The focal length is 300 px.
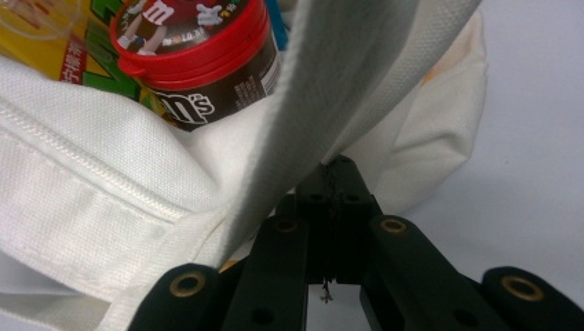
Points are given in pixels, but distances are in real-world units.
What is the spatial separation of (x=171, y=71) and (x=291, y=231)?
0.256ft

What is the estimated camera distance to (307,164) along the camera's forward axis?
0.297 ft

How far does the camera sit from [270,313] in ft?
0.159

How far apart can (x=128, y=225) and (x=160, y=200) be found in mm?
16

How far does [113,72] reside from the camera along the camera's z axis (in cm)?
13.7

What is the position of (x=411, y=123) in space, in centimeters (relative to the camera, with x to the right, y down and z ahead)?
(5.6, -2.0, 14.0)

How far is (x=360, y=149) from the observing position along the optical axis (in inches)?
5.17

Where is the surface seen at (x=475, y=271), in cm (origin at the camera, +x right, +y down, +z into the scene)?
(7.4, 4.3, 12.0)

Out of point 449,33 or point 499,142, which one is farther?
point 499,142

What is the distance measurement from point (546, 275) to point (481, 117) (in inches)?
3.03

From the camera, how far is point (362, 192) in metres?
0.082

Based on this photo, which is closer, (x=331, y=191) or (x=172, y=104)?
(x=331, y=191)

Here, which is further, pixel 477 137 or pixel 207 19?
pixel 477 137

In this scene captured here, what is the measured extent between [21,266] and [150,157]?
0.109 m

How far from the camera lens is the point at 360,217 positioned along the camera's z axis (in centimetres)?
7.7

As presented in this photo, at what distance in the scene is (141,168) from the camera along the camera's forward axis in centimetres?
11.6

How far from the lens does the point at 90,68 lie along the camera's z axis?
0.128m

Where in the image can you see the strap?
[331,104]
